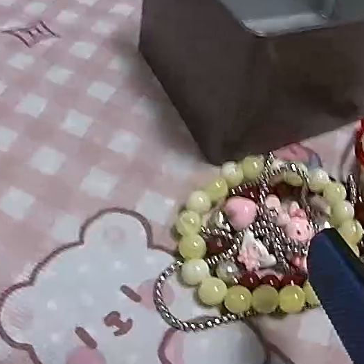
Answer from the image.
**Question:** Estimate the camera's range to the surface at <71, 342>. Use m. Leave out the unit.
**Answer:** 0.128

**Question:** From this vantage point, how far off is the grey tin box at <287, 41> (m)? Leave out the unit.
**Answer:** 0.135

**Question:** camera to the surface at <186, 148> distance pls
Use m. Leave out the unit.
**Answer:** 0.184

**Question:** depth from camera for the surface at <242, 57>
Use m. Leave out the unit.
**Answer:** 0.136

